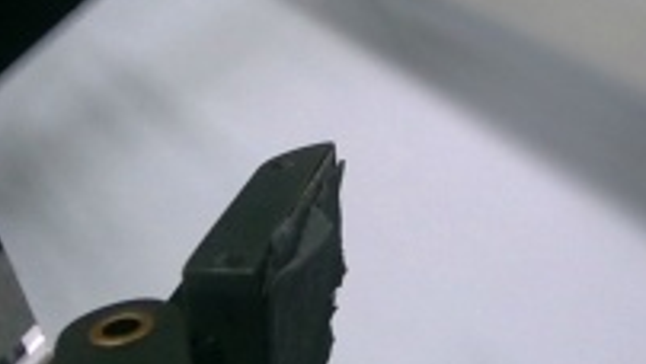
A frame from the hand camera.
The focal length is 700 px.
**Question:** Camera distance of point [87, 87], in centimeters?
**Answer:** It's 51 centimeters away.

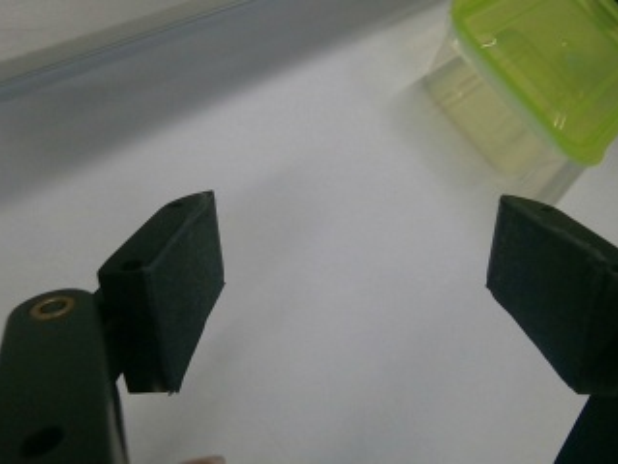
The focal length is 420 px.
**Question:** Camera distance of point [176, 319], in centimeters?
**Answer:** It's 8 centimeters away.

